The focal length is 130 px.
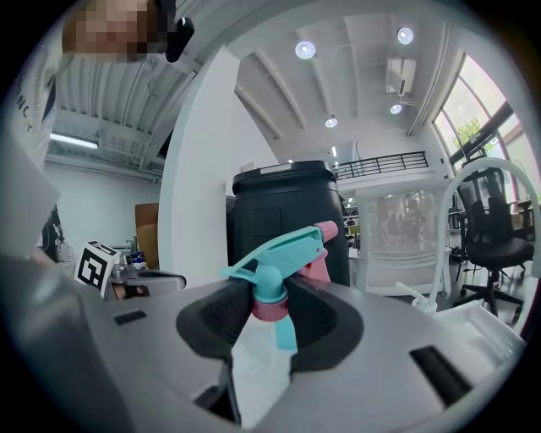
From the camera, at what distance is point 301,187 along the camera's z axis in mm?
523

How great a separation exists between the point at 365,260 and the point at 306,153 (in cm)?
606.0

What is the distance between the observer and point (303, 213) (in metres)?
0.51

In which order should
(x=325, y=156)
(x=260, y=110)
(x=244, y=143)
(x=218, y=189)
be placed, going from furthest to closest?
(x=325, y=156) > (x=260, y=110) > (x=244, y=143) > (x=218, y=189)

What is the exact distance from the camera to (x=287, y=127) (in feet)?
16.58

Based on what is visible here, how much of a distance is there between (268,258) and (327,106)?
5.83 metres

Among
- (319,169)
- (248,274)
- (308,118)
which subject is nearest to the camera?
(248,274)

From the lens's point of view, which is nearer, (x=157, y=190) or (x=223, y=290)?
(x=223, y=290)

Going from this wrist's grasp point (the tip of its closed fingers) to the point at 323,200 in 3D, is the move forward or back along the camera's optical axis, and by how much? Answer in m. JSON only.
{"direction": "forward", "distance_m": 0.398}

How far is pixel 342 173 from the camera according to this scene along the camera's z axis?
15.930 ft

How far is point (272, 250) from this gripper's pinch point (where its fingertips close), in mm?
31

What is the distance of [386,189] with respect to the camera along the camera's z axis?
399 mm

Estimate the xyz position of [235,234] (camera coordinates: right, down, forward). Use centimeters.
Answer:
(-17.1, 9.9, 62.1)

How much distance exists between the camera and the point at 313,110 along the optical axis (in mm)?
4025

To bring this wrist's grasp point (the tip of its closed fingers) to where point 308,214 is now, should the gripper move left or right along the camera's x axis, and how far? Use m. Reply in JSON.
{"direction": "right", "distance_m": 0.162}

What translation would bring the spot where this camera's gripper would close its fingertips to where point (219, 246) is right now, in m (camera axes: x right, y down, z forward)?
(-0.209, 0.083, 0.411)

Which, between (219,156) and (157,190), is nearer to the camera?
(219,156)

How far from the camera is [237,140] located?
2115 mm

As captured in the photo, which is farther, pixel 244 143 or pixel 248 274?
pixel 244 143

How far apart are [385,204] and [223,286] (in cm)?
62.8

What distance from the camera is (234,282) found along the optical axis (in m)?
0.08

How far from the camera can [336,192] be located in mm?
525

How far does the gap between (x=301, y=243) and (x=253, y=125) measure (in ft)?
10.82

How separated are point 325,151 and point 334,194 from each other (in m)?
6.00

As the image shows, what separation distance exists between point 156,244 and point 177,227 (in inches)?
47.82

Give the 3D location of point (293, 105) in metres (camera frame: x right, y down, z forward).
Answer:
(0.884, -4.036, 3.802)

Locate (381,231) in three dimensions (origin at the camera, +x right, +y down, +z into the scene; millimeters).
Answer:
(500, 73, 461)
